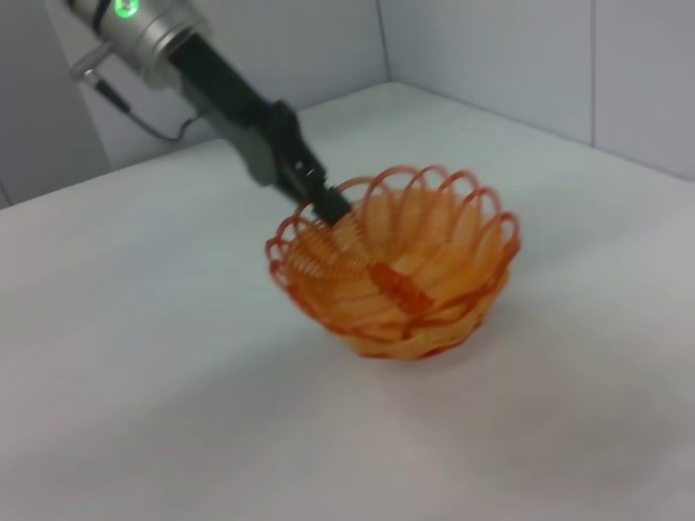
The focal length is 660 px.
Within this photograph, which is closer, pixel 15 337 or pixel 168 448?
pixel 168 448

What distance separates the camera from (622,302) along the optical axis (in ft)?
1.373

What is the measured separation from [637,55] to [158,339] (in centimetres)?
43.3

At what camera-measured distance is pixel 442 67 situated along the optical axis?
79.5 centimetres

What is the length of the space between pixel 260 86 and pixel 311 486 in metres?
0.636

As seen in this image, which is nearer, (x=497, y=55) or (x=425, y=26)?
(x=497, y=55)

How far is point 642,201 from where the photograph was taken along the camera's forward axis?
1.703 ft

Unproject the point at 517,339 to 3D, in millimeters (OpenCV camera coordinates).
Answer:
(100, 48, 407)

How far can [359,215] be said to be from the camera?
44.9 cm

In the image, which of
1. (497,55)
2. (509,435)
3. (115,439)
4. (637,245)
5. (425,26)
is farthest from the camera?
(425,26)

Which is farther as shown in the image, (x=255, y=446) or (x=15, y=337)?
(x=15, y=337)

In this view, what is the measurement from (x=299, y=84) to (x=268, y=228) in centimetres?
34.7

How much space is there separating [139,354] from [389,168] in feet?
0.946

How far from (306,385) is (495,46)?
17.59 inches

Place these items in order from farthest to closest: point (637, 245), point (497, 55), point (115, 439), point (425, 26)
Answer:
1. point (425, 26)
2. point (497, 55)
3. point (637, 245)
4. point (115, 439)

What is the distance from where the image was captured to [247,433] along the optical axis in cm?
38.3

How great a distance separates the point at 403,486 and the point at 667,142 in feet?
1.222

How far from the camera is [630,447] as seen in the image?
323 mm

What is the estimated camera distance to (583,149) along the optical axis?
24.40 inches

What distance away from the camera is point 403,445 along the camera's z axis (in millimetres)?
352

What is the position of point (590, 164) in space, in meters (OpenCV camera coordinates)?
(0.210, -0.087, 0.591)

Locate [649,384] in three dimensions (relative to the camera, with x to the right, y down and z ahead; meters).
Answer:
(0.158, 0.066, 0.355)

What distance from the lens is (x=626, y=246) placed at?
0.470 m
